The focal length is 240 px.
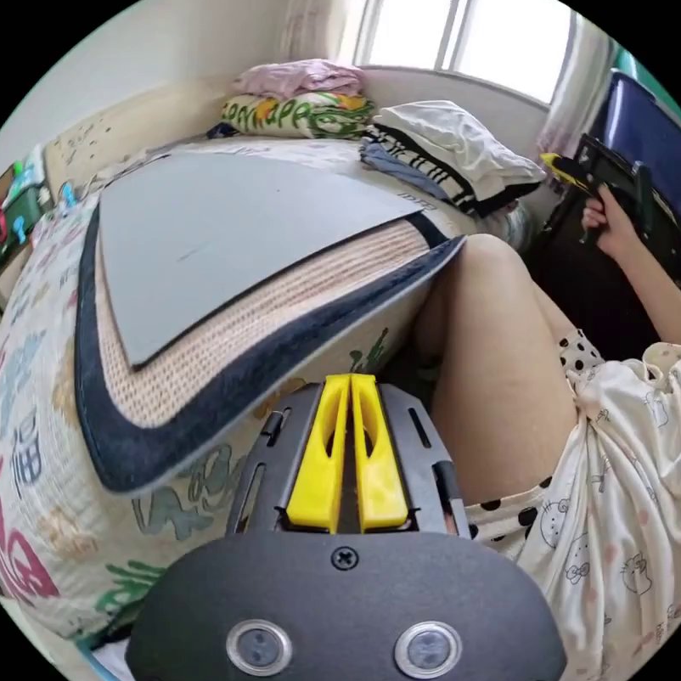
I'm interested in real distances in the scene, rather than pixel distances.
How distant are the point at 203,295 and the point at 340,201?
13.62 inches

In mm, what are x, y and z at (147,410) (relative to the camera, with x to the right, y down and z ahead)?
(-201, 65, 193)

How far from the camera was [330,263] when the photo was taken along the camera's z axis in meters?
0.336

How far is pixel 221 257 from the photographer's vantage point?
308mm

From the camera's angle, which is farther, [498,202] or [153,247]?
[498,202]

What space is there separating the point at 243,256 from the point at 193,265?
72 mm

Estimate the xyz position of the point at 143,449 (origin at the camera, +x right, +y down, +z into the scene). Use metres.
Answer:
(-0.191, 0.096, 0.167)

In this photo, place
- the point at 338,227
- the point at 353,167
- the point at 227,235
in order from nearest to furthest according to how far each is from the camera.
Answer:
1. the point at 227,235
2. the point at 338,227
3. the point at 353,167

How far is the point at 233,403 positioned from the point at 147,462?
0.352 feet

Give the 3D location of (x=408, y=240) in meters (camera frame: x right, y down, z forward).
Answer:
(0.124, -0.190, 0.422)

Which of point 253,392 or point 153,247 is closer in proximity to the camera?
point 253,392

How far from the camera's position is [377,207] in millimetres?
473

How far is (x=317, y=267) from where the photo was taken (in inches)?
12.83

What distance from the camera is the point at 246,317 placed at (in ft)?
0.859

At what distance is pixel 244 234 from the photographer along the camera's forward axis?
33.6 centimetres

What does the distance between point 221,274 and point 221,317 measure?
0.249ft

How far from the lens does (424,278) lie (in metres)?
0.333

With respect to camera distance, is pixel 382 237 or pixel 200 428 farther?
pixel 382 237

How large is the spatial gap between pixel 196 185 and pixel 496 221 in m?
0.990

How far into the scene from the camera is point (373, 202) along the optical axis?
1.609 ft

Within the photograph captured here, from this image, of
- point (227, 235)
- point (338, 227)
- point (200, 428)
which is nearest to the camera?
point (200, 428)

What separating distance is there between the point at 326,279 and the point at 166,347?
21.6 centimetres

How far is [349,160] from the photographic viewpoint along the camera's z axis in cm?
86.4
